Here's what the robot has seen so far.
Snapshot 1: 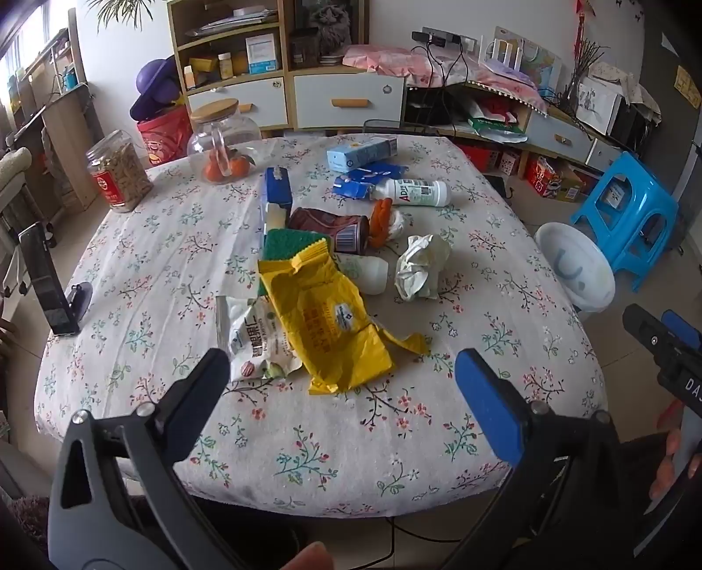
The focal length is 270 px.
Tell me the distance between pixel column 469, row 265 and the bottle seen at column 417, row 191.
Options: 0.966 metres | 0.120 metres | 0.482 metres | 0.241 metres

0.120 metres

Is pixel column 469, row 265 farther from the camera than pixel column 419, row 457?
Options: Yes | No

Yes

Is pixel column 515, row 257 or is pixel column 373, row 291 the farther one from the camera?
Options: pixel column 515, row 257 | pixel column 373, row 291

pixel column 515, row 257

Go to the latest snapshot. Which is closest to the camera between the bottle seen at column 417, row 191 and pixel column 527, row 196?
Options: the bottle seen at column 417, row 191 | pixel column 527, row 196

the bottle seen at column 417, row 191

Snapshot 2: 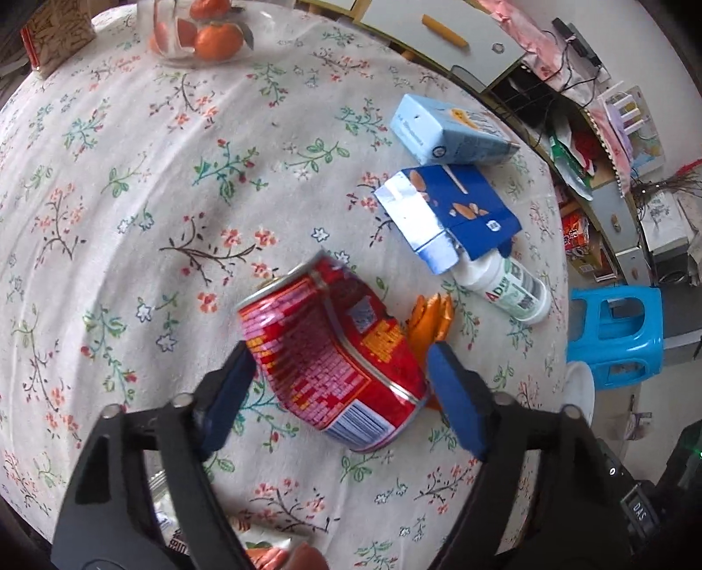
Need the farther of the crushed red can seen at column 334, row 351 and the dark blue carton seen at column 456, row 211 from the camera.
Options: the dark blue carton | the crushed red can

the dark blue carton

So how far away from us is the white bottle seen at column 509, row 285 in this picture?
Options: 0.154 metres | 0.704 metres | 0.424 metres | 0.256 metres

0.154 metres

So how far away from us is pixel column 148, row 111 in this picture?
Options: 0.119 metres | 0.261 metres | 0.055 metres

0.119 metres

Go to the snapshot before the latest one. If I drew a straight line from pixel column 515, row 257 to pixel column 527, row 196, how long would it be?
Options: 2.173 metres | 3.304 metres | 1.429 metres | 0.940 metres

0.940 metres

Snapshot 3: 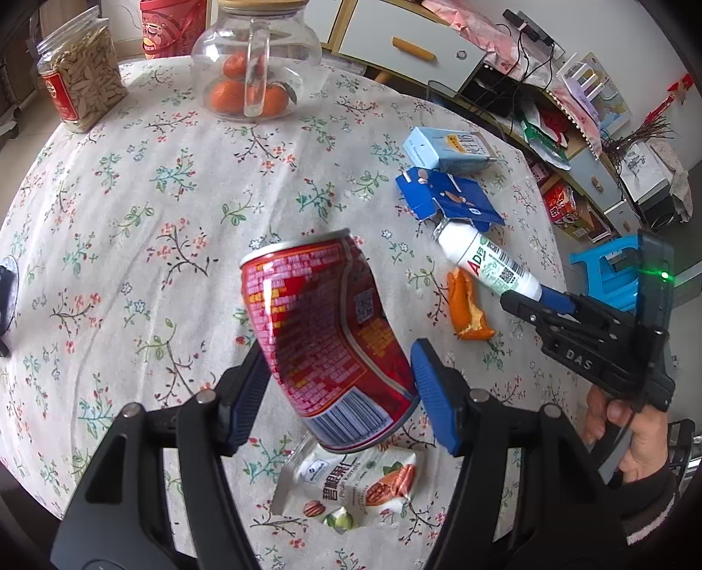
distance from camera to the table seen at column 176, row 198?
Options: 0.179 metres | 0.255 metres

0.179 metres

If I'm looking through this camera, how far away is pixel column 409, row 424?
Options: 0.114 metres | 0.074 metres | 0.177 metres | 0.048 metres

0.177 metres

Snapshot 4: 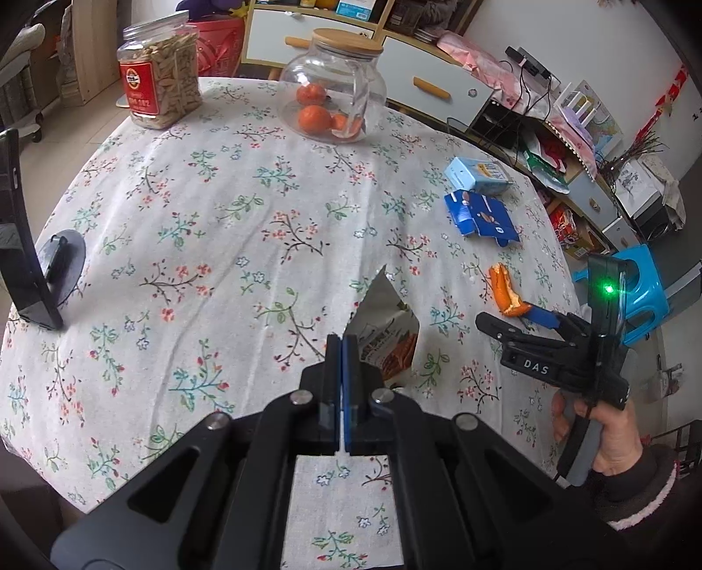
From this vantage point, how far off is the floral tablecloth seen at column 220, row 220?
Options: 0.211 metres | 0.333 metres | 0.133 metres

0.211 metres

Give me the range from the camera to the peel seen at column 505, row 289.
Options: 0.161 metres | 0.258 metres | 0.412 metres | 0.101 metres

0.258 metres

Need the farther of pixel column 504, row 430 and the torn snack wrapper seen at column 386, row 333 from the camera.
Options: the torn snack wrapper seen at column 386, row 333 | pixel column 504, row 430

pixel column 504, row 430

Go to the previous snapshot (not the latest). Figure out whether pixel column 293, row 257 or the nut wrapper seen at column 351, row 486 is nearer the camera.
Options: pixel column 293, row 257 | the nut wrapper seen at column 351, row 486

pixel column 293, row 257

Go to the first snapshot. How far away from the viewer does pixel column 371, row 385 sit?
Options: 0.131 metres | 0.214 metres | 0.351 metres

0.214 metres

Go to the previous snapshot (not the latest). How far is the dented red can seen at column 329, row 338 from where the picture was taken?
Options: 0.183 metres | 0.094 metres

0.094 metres

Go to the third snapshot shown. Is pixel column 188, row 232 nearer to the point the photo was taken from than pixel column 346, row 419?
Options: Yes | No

No

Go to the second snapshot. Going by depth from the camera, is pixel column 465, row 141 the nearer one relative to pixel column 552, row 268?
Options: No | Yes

Yes

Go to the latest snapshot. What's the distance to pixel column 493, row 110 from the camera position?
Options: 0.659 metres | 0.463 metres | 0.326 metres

0.659 metres

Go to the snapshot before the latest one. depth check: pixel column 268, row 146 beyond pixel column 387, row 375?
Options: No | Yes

Yes

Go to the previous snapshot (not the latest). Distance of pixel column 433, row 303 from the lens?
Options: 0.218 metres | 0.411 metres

0.218 metres

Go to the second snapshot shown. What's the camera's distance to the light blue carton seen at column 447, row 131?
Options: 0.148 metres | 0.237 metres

0.148 metres

